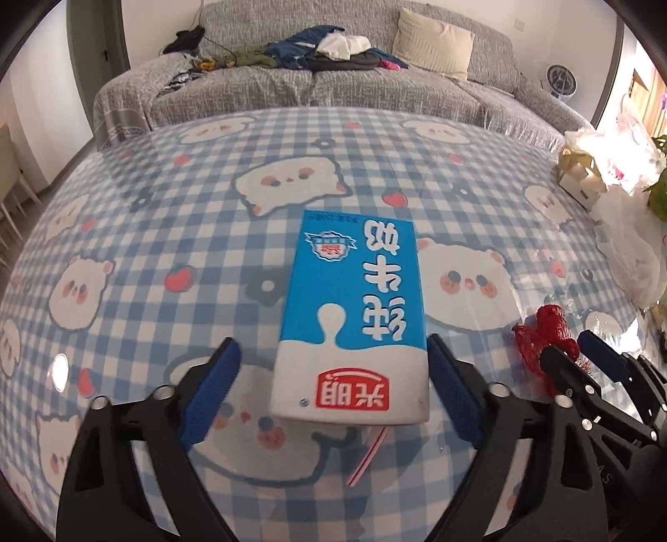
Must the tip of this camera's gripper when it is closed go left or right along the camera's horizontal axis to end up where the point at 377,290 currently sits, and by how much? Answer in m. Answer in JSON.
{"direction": "right", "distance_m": 0.020}

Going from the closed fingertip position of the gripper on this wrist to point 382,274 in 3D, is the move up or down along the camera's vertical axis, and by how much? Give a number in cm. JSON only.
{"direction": "up", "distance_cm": 3.4}

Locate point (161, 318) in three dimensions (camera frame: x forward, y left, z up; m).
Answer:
(0.146, 0.116, -0.030)

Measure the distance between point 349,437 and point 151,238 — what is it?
21.7cm

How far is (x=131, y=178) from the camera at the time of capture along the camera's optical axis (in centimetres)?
24.2

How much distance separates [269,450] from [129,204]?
0.905 ft

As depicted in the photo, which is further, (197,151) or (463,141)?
(463,141)

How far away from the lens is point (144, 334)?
0.453 ft

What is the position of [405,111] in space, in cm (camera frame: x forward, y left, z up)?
(76.9, -27.0, 59.1)

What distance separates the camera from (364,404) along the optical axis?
8.5 centimetres

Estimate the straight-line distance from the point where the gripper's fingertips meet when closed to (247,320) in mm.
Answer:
55

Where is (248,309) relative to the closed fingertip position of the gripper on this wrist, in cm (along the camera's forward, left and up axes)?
(2.4, 5.2, 1.2)

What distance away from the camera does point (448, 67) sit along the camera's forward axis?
909 mm

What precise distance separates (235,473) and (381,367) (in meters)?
0.10

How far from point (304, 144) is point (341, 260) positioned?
213mm

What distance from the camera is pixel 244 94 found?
2.207 ft

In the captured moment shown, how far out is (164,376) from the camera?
0.410ft

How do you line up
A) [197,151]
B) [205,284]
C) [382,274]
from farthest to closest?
[197,151] → [205,284] → [382,274]

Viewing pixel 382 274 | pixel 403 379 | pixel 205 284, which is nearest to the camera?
pixel 403 379

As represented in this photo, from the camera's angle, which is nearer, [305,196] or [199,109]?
[305,196]

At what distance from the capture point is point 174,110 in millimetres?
662

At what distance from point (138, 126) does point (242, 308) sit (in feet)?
3.38

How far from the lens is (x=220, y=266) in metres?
0.17

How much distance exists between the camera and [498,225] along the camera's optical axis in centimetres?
21.4

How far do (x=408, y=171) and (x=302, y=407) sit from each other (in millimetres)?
246

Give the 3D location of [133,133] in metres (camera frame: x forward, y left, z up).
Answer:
(0.662, 0.776, 0.549)

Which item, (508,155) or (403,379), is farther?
(508,155)
